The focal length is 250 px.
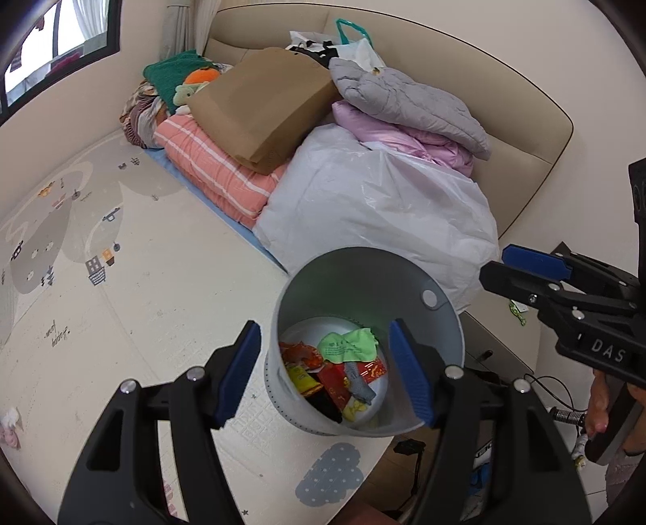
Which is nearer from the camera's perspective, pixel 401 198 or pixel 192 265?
pixel 401 198

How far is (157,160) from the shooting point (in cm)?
74.3

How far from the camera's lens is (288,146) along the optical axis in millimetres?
495

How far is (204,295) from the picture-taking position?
19.92 inches

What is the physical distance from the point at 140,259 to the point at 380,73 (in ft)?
2.344

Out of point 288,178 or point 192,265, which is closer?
point 288,178

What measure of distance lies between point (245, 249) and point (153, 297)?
0.262 meters

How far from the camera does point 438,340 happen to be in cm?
29.7

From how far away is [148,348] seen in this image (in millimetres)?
402

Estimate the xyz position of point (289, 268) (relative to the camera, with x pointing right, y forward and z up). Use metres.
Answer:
(-0.076, 0.524, -0.013)

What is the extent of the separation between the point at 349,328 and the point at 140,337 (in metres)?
0.463

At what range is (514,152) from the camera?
0.500 metres

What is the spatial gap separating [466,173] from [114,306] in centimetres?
92.5

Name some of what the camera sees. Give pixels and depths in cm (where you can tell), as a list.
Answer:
- play mat (100,283)
- large white plastic bag (383,218): 37.1 cm
- beige sofa (525,133)
- green cloth (349,343): 46.8 cm
- brown paper bag (262,108): 45.7 cm
- grey round trash bin (323,278): 32.8 cm

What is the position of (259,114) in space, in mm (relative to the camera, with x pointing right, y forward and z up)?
(-143, 455, 320)

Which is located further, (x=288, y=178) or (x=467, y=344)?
(x=467, y=344)

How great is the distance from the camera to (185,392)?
6.2 cm

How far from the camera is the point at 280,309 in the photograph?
0.812 ft
